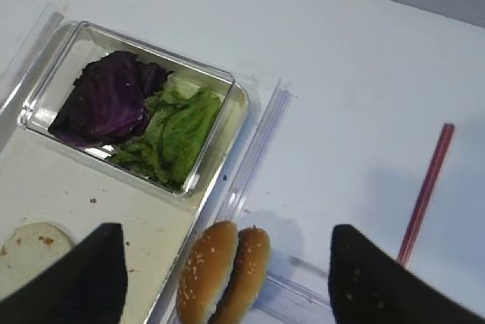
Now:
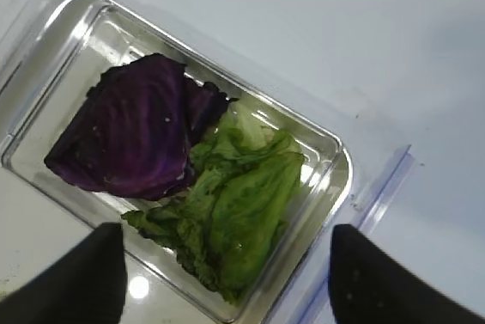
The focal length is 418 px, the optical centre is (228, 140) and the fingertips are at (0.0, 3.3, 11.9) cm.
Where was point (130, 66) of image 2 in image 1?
[101, 61]
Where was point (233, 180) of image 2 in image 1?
[174, 114]
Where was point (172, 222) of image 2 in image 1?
[138, 151]
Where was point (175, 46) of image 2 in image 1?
[129, 44]
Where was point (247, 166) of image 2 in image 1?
[182, 107]
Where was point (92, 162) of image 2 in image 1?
[81, 121]
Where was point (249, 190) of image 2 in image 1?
[185, 118]
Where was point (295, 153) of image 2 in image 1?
[214, 98]
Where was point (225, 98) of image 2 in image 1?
[165, 72]
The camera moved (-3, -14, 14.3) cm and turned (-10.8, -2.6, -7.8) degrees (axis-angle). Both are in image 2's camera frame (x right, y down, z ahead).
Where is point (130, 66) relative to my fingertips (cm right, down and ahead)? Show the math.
Match in image 1: (101, 61)
Lens distortion: small
Without the rotation = (101, 61) rotated by (10.8, 2.6, 7.8) degrees = (132, -39)
Parallax in y = -39 - 66 = -105 px
Pixels from centre = -39 - 140 = -179 px
Depth = (focal length × move down - pixels from centre × move ahead) / parallax = (418 × (-14) - (-179) × 14.3) / (-105) = (-5852 - (-2559.7)) / (-105) = -3292.3 / (-105) = 31.4 cm
Right of the camera = (x - centre x) × depth / focal length = (130 - 228) × 31.4 / 418 = -7.4 cm
Down from the camera = (y - centre y) × depth / focal length = (66 - 140) × 31.4 / 418 = -5.6 cm
Offset = (right, down, depth) - fingertips = (-7.4, -5.6, 31.4) - (0.0, 3.3, 11.9) = (-7.4, -8.9, 19.5) cm
Between the fingers? no
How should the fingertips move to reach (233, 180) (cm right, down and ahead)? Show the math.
Match in image 1: (174, 114)
Lens distortion: small
Without the rotation = (174, 114) rotated by (10.8, 2.6, 7.8) degrees = (201, 27)
Parallax in y = 27 - 180 = -153 px
Pixels from centre = 27 - 140 = -113 px
Depth = (focal length × move down - pixels from centre × move ahead) / parallax = (418 × (-14) - (-113) × 14.3) / (-153) = (-5852 - (-1615.9)) / (-153) = -4236.1 / (-153) = 27.7 cm
Right of the camera = (x - centre x) × depth / focal length = (233 - 228) × 27.7 / 418 = 0.3 cm
Down from the camera = (y - centre y) × depth / focal length = (180 - 140) × 27.7 / 418 = 2.7 cm
Offset = (right, down, depth) - fingertips = (0.3, 2.7, 27.7) - (0.0, 3.3, 11.9) = (0.3, -0.6, 15.8) cm
Between the fingers? no
